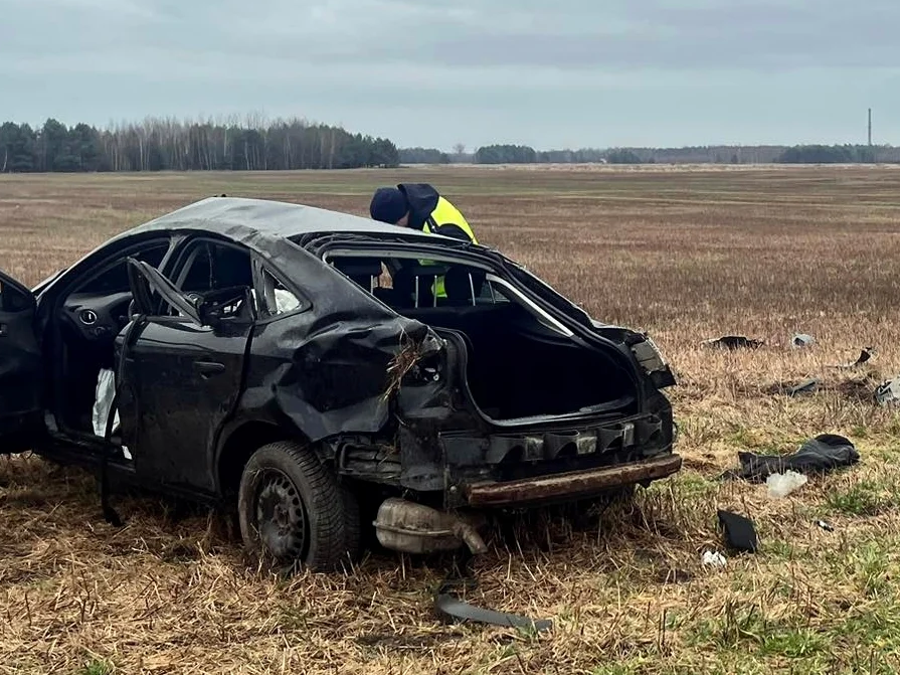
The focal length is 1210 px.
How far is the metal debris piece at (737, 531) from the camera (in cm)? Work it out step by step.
Edge pixels: (737, 513), (737, 552)
Real size ≈ 16.6 cm
Apparent size = 552 − 513 = 39 px
Distance from the camera = focal length × real size ÷ apparent size = 1210 × 16.6 ÷ 39 = 515.0 cm
